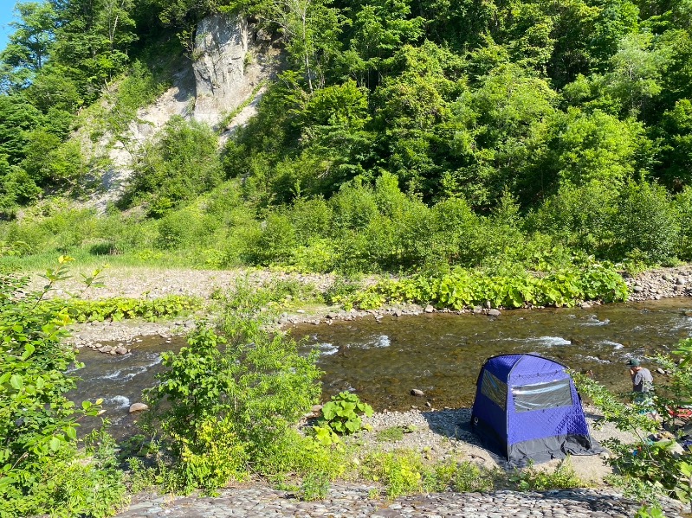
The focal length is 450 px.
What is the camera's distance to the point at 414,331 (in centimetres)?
1515

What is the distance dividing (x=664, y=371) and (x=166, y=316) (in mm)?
16067

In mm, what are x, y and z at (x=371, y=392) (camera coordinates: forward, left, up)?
(11351, -661, -3391)

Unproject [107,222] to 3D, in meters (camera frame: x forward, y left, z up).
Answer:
(30.05, 16.01, 2.44)

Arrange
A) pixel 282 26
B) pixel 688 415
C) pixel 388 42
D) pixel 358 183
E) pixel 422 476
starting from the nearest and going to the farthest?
pixel 688 415 < pixel 422 476 < pixel 358 183 < pixel 388 42 < pixel 282 26

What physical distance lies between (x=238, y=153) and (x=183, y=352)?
32043 mm

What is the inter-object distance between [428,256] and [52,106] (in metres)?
41.7

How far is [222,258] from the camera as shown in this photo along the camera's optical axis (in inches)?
920

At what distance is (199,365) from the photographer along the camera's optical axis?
22.0 ft

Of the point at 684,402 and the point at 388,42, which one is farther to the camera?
the point at 388,42

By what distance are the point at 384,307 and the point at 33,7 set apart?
52059 millimetres

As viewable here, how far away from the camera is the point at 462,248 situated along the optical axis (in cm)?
1932

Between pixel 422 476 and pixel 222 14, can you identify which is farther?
pixel 222 14

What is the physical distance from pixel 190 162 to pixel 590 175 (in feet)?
95.0

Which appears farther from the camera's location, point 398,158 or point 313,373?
point 398,158

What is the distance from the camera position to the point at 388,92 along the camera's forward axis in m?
28.0

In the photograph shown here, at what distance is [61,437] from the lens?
4288 millimetres

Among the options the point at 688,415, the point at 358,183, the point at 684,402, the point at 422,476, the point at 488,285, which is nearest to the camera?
the point at 684,402

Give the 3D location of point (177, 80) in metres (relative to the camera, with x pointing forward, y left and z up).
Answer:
(44.21, 16.70, 17.65)

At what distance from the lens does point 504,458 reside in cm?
836

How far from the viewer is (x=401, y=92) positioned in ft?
88.5

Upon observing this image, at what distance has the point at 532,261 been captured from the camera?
1905cm

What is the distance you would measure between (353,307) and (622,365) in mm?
9094
